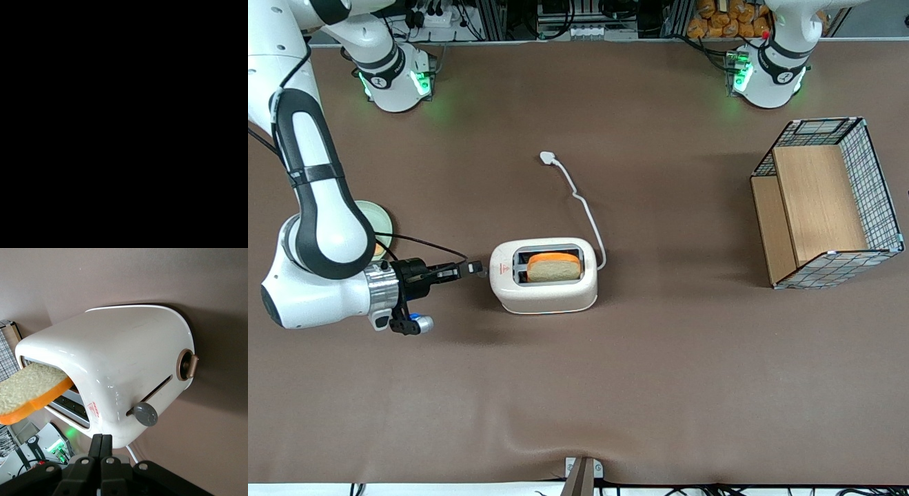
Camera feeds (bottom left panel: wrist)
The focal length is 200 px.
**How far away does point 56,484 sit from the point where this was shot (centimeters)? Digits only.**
9.2

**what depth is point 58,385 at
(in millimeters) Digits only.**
221

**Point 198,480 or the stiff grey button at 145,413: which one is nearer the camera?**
stiff grey button at 145,413

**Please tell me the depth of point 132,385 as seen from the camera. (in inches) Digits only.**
7.3

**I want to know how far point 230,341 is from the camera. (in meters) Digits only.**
0.241

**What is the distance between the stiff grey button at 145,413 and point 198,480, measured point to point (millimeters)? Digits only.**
327

